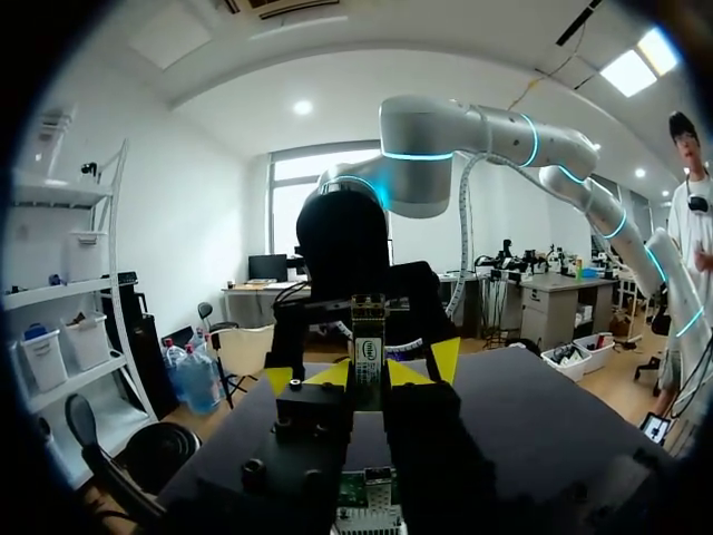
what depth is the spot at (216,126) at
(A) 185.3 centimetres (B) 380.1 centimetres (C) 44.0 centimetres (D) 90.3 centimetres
A
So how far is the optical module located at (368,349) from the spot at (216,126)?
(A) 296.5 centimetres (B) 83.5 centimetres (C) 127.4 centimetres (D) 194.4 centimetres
A
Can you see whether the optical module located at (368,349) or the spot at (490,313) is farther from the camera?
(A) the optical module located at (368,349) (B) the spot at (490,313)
B
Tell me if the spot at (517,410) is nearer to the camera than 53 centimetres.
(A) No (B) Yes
B
